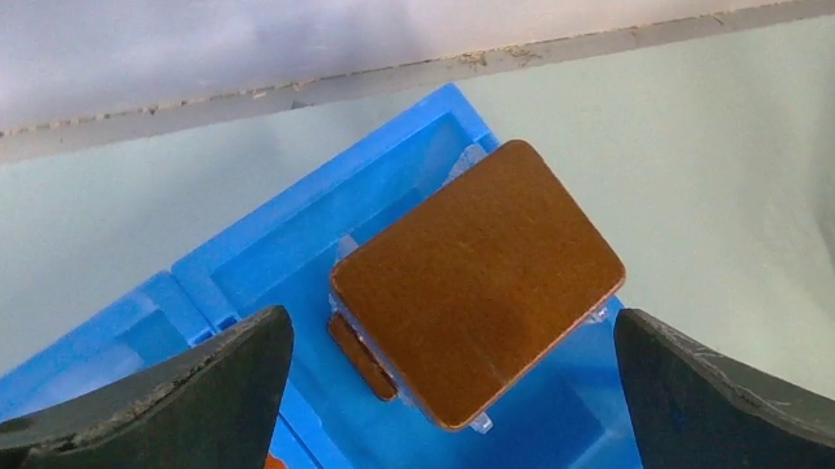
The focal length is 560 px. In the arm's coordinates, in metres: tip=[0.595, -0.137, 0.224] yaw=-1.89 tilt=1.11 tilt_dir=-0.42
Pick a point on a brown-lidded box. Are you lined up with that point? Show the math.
Brown-lidded box: pixel (476, 282)
Going straight down, the gripper lands at: (440, 328)
Offset right in the image ≈ 0.011 m
Offset up in the image ≈ 0.014 m
Image right, in the arm's axes = (cos(yaw), sin(yaw)) = (cos(-1.89), sin(-1.89)) = (-0.314, -0.949)
Image up, in the arm's axes = (-sin(yaw), cos(yaw)) = (0.949, -0.314)
Move = offset right · image right + offset up · image up = 0.011 · (-0.314, -0.949) + 0.014 · (0.949, -0.314) = (0.010, -0.015) m
Target = tip + move = (0.595, -0.137) + (0.010, -0.015) = (0.605, -0.152) m
Length of the move = √(0.010² + (-0.015)²) = 0.018 m
Lined up (within 0.02 m)? 0.018 < 0.02, so yes
